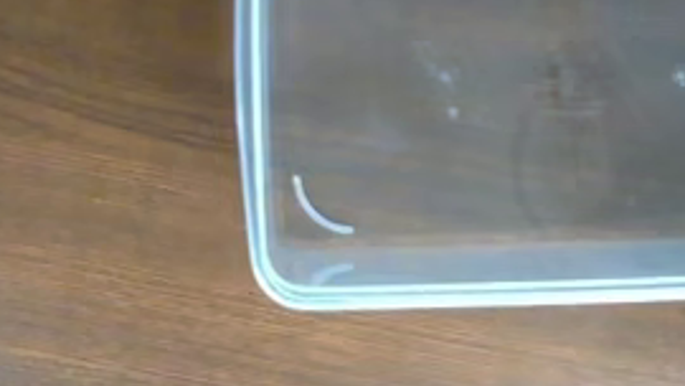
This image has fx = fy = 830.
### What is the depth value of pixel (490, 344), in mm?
410 mm

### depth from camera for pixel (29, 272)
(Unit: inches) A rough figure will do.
15 in

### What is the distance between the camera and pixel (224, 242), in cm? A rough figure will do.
39 cm

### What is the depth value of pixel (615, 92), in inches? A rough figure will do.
16 in

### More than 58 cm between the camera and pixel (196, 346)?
no

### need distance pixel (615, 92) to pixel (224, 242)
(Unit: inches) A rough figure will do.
8 in

